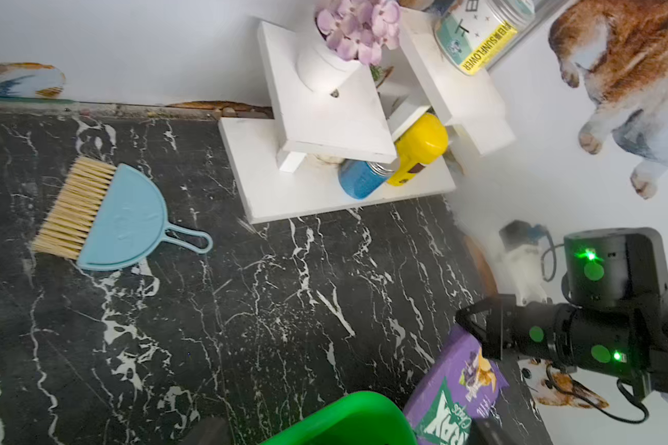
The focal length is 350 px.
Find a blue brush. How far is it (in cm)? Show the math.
Pixel: (105, 227)
Edge pixels: (113, 269), (147, 178)
Size in pixels = √((147 − 113)² + (269 − 178)²) = 97 px
Actual size ≈ 10.7 cm
Depth = focal length × actual size / size in pixels = 350 × 10.7 / 97 = 38.6 cm
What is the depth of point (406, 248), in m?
0.614
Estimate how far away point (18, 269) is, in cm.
32.4
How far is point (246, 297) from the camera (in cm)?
43.0
